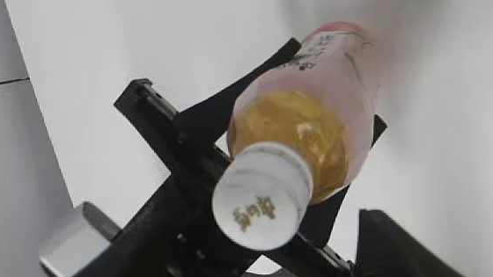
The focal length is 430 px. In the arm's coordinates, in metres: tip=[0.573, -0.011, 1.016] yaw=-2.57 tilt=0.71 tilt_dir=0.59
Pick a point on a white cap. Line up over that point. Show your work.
White cap: at (262, 193)
Spot straight below the gripper: (490, 74)
Offset right in the image ≈ -0.021 m
Offset up in the image ≈ -0.003 m
Image right, in the arm's axes = (cos(yaw), sin(yaw)) = (cos(-2.57), sin(-2.57)) = (-0.841, -0.541)
Image up, in the arm's axes = (-sin(yaw), cos(yaw)) = (0.541, -0.841)
Move = offset right · image right + offset up · image up = -0.021 · (-0.841, -0.541) + (-0.003) · (0.541, -0.841) = (0.016, 0.014) m
Goal = tip + move = (0.573, -0.011) + (0.016, 0.014) = (0.589, 0.003) m
Length of the move = √(0.016² + 0.014²) = 0.021 m
Lined up before moving (within 0.02 m)? 0.021 ≥ 0.02, so no
